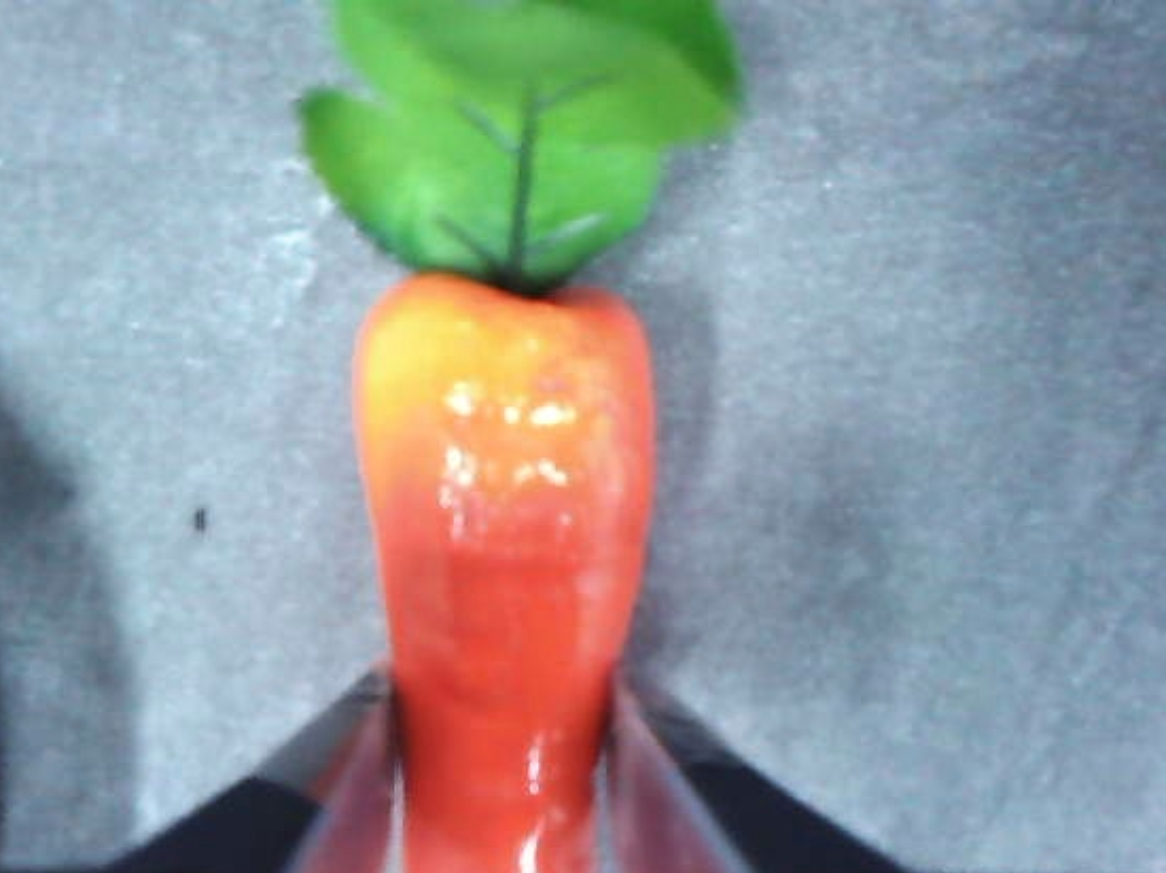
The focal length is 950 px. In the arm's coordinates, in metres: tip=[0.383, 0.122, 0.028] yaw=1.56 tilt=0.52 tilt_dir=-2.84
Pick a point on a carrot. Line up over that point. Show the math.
Carrot: pixel (499, 159)
Spot straight below the gripper: (503, 689)
Error right in the image ~ 0.001 m
Error up in the image ~ 0.070 m
Image right, in the arm's axes = (cos(yaw), sin(yaw)) = (cos(1.56), sin(1.56)) = (0.011, 1.000)
Image up, in the arm's axes = (-sin(yaw), cos(yaw)) = (-1.000, 0.011)
Move = error right * image right + error up * image up = 0.001 * (0.011, 1.000) + 0.070 * (-1.000, 0.011) = (-0.070, 0.002) m
Goal = tip + move = (0.383, 0.122) + (-0.070, 0.002) = (0.313, 0.124) m
Length of the move = sqrt((-0.070)**2 + 0.002**2) = 0.070 m
Lined up to begin with (within 0.02 m)? 0.070 >= 0.02, so no
